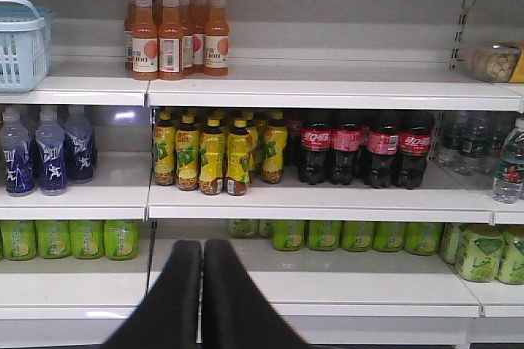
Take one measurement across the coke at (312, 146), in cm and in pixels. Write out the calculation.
True size ≈ 7.5 cm
Edge pixels: (301, 145), (329, 148)
Size in pixels = √((329 - 301)² + (148 - 145)²) = 28 px
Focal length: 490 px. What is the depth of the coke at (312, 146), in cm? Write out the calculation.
Distance = focal length · true size / size in pixels = 490 · 7.5 / 28 = 131.2 cm
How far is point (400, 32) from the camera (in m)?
1.45
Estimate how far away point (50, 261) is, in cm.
144.9
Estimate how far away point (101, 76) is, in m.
1.27
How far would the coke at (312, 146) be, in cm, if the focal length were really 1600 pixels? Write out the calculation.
Distance = focal length · true size / size in pixels = 1600 · 7.5 / 28 = 428.6 cm
